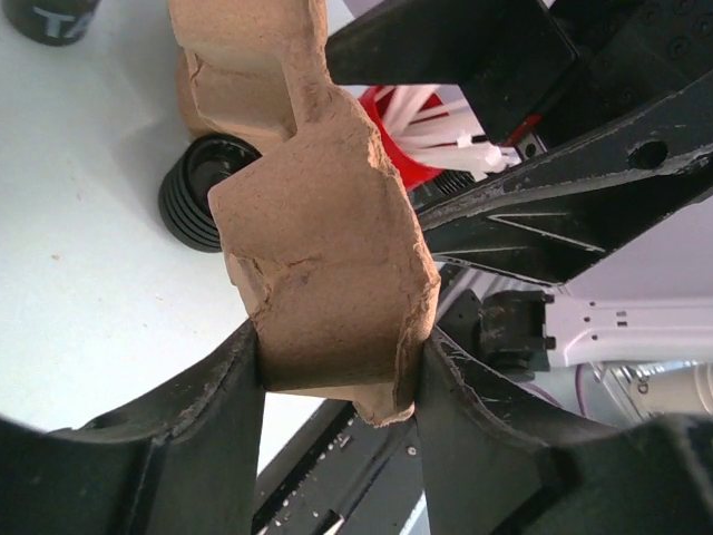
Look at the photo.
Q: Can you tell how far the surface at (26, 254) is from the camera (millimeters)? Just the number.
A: 360
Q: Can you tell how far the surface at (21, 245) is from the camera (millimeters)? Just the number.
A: 359
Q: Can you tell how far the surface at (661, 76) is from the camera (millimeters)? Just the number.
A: 151
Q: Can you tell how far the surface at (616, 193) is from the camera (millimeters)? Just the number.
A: 159
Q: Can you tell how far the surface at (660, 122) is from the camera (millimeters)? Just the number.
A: 129
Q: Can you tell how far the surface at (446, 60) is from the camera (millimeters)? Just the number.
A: 202
